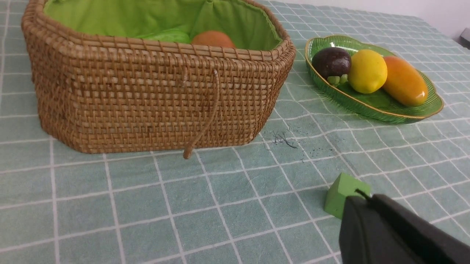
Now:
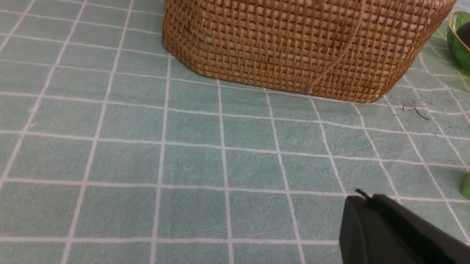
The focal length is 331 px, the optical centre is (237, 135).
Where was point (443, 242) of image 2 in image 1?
on the gripper
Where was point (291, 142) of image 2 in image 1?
[182, 202]
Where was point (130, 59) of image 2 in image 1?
[8, 152]
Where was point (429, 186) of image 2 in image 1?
[299, 211]
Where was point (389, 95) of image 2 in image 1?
[263, 131]
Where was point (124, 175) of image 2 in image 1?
out of view
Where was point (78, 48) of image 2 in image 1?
out of view
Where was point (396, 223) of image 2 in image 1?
on the gripper
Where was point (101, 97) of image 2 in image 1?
out of view
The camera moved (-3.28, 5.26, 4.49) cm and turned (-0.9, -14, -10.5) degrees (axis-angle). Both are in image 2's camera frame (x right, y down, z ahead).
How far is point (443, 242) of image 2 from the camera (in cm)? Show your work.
Match in image 1: it moves with the camera, so can't triangulate
Estimated depth ≈ 8.6 cm
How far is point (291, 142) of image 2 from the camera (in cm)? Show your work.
Match in image 1: (182, 202)
Lens distortion: small
With the camera's turn undone = (182, 202) rotated by (0.9, 14, 10.5) degrees = (252, 192)
Disparity in y = 192 − 142 = 50 px
Pixels from centre = 192 − 135 = 57 px
Depth = (focal length × move down − pixels from centre × move ahead) ÷ disparity = (331 × 5.26 − 57 × 4.49) ÷ 50 = (1741.06 − 255.93) ÷ 50 = 1485.13 ÷ 50 = 29.7 cm
